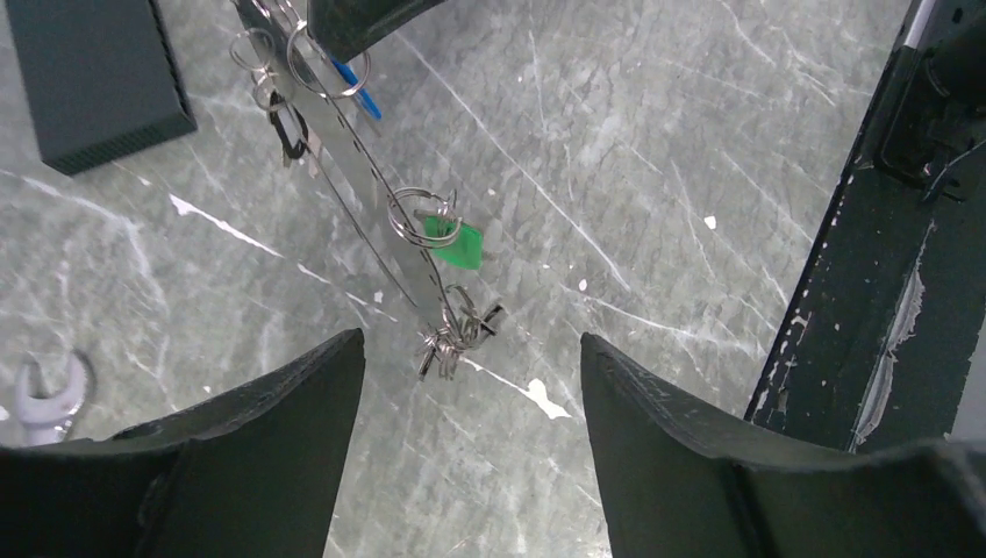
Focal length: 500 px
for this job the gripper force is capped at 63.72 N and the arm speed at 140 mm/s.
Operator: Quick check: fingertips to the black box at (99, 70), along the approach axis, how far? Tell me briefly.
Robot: Still 26.9 centimeters.
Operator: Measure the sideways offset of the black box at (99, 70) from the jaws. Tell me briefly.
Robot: 28.7 centimeters to the left, more or less.
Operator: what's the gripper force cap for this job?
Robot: the gripper force is capped at 63.72 N.
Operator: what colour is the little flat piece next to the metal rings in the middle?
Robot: it's bright green.
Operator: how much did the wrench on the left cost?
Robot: can't tell from the photo
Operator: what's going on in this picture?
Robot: a gripper's two dark fingers are over a grey marbled surface, with a metal strip holding rings and small keyring-like bits, a dark box, and part of a wrench in view.
